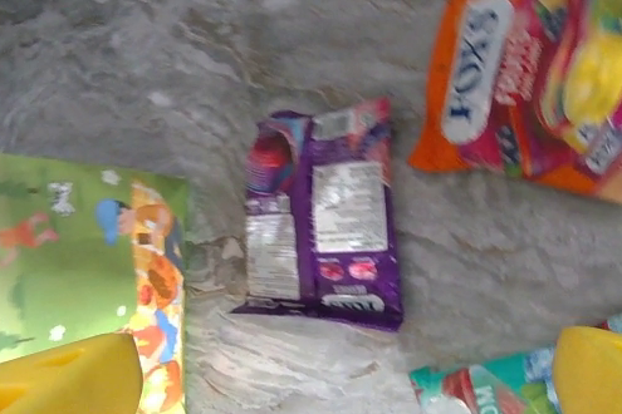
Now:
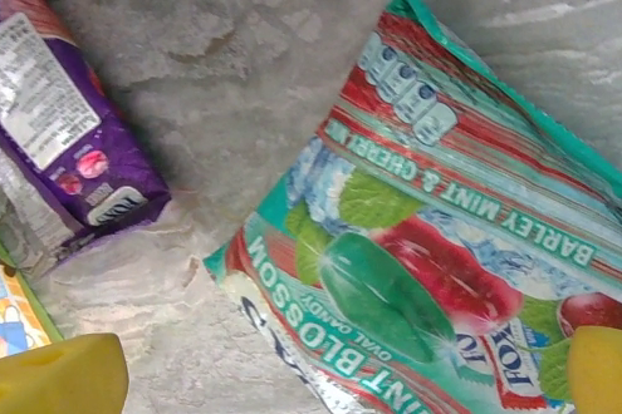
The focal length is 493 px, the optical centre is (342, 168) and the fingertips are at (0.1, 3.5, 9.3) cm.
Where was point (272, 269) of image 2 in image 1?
[495, 412]
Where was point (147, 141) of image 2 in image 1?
[399, 273]
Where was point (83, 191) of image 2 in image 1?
[339, 281]
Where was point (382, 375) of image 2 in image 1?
out of view
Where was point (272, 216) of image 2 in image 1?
[506, 378]
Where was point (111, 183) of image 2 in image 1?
[368, 289]
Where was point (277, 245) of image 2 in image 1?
[506, 399]
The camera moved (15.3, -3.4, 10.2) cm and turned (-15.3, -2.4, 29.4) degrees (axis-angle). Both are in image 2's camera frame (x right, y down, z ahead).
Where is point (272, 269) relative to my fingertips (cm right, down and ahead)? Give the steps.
Same point in image 1: (495, 412)
Lens distortion: small
Without the rotation = (495, 412) rotated by (15.3, 2.4, -29.4) degrees = (570, 169)
Disparity in x = 570 − 272 = 298 px
Pixels from centre = 570 − 342 = 228 px
Depth = (focal length × move right − pixels from centre × move ahead) / disparity = (493 × 15.3 − 228 × 10.2) / 298 = (7542.9 − 2325.6) / 298 = 5217.3 / 298 = 17.5 cm
Right of the camera = (x − centre x) × depth / focal length = (272 − 342) × 17.5 / 493 = -2.5 cm
Down from the camera = (y − centre y) × depth / focal length = (269 − 168) × 17.5 / 493 = 3.6 cm
Offset = (right, down, depth) − fingertips = (-2.5, 3.6, 17.5) − (0.1, 3.5, 9.3) = (-2.6, 0.1, 8.2) cm
If I closed now, would that point be between the fingertips? no
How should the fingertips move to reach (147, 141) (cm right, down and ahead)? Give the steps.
Same point in image 1: (399, 273)
Lens distortion: small
Without the rotation = (399, 273) rotated by (15.3, 2.4, -29.4) degrees = (429, 99)
Disparity in x = 429 − 147 = 282 px
Pixels from centre = 429 − 342 = 87 px
Depth = (focal length × move right − pixels from centre × move ahead) / disparity = (493 × 15.3 − 87 × 10.2) / 282 = (7542.9 − 887.4) / 282 = 6655.5 / 282 = 23.6 cm
Right of the camera = (x − centre x) × depth / focal length = (147 − 342) × 23.6 / 493 = -9.3 cm
Down from the camera = (y − centre y) × depth / focal length = (141 − 168) × 23.6 / 493 = -1.3 cm
Offset = (right, down, depth) − fingertips = (-9.3, -1.3, 23.6) − (0.1, 3.5, 9.3) = (-9.4, -4.8, 14.3) cm
If I closed now, would that point be between the fingertips? no
